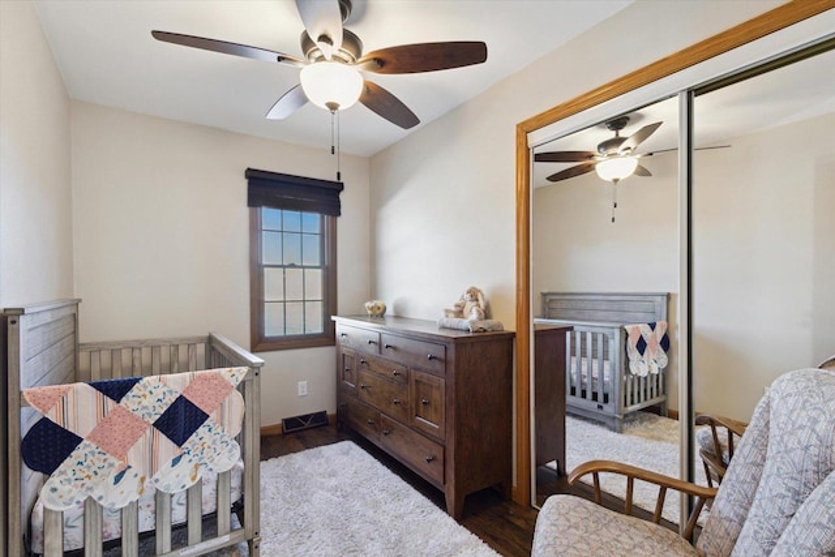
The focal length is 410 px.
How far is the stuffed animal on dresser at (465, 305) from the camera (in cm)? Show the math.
Opposite edges: (443, 310), (486, 310)
Real size ≈ 27.3 cm
Size in pixels = 486 − 443 = 43 px
Depth = focal length × real size ÷ size in pixels = 410 × 27.3 ÷ 43 = 260.3 cm
